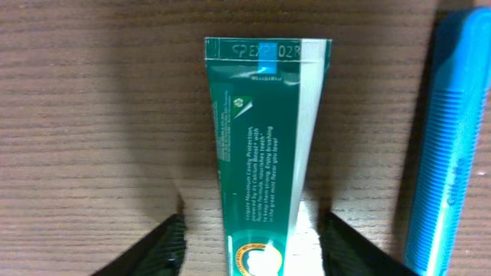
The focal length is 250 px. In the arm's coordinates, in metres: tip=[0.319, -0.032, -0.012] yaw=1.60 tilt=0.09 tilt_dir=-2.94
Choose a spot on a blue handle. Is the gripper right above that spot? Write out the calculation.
Blue handle: at (462, 43)
Spot straight below the gripper: (244, 226)
Gap right in the picture ≈ 0.055 m
Gap up in the picture ≈ 0.065 m
Picture right, in the arm's axes = (cos(yaw), sin(yaw)) = (cos(1.60), sin(1.60)) = (-0.029, 1.000)
Picture up, in the arm's axes = (-sin(yaw), cos(yaw)) = (-1.000, -0.029)
Move = gap right × picture right + gap up × picture up = 0.055 × (-0.029, 1.000) + 0.065 × (-1.000, -0.029) = (-0.067, 0.053) m
New position = tip + move = (0.319, -0.032) + (-0.067, 0.053) = (0.252, 0.021) m
Length of the move = √((-0.067)² + 0.053²) = 0.085 m
Lined up (within 0.02 m)? 0.085 ≥ 0.02, so no
